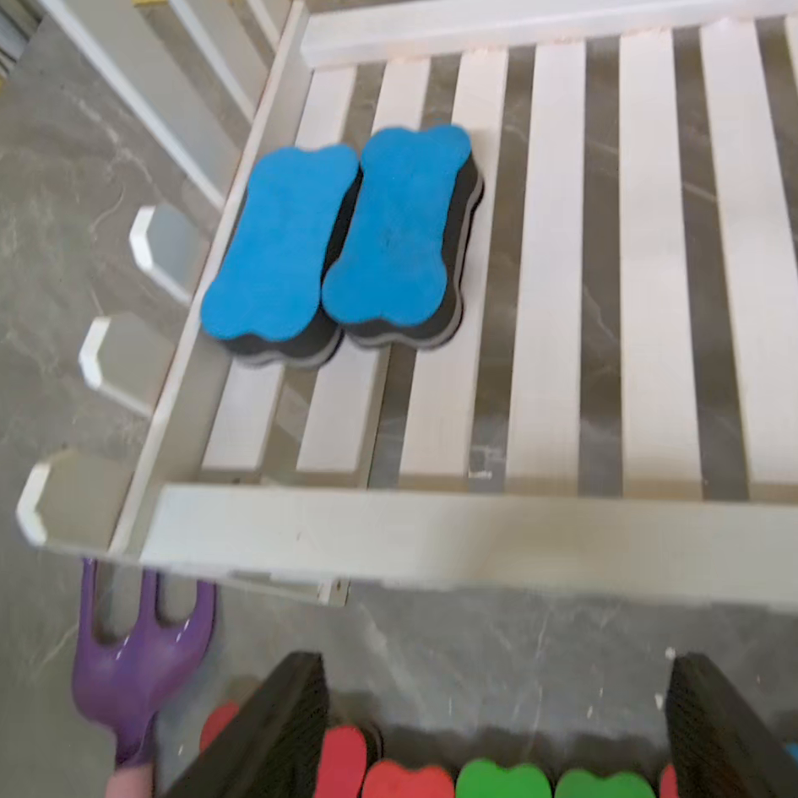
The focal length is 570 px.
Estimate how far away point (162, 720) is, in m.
0.27
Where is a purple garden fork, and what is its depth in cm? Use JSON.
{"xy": [127, 675], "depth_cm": 27.5}
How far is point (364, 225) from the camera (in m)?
0.18
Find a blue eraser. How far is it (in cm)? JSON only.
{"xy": [263, 316], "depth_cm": 17.0}
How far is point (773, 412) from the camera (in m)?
0.15
